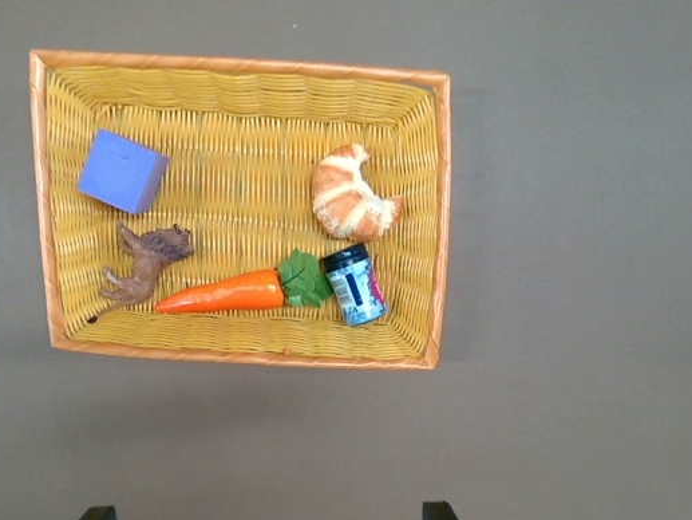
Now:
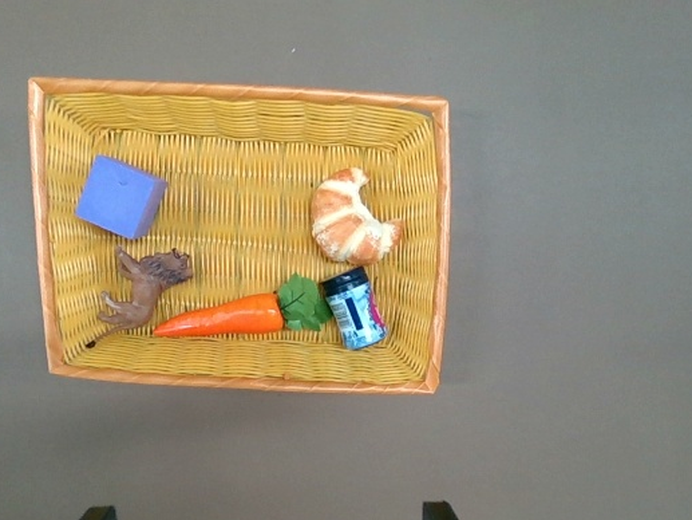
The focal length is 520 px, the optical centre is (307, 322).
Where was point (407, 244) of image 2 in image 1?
[408, 221]
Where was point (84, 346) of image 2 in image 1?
[86, 321]
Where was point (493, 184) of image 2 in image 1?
[494, 161]
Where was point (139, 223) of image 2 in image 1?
[141, 198]
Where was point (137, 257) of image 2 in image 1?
[138, 233]
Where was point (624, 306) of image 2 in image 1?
[623, 284]
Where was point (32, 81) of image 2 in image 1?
[33, 53]
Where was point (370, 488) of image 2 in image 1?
[369, 465]
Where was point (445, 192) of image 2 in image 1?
[445, 167]
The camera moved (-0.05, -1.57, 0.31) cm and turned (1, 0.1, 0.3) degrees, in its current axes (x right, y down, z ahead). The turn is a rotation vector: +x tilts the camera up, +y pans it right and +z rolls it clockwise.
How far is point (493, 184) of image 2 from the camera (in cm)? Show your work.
Same point in image 1: (494, 161)
Lens distortion: small
Corrected for the turn = (494, 161) rotated by (-1, -0.1, -0.3) degrees = (491, 170)
Disparity in y = 170 − 184 = -14 px
Pixels from centre = 170 − 322 = -152 px
Depth = (focal length × move down − pixels from centre × move ahead) / disparity = (520 × (-1.57) − (-152) × 0.31) / (-14) = (-816.4 − (-47.12)) / (-14) = -769.28 / (-14) = 54.9 cm
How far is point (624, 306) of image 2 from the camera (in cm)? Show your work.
Same point in image 1: (623, 284)
Lens distortion: small
Corrected for the turn = (623, 284) rotated by (-1, -0.1, -0.3) degrees = (621, 292)
Disparity in y = 292 − 306 = -14 px
Pixels from centre = 292 − 322 = -30 px
Depth = (focal length × move down − pixels from centre × move ahead) / disparity = (520 × (-1.57) − (-30) × 0.31) / (-14) = (-816.4 − (-9.3)) / (-14) = -807.1 / (-14) = 57.6 cm
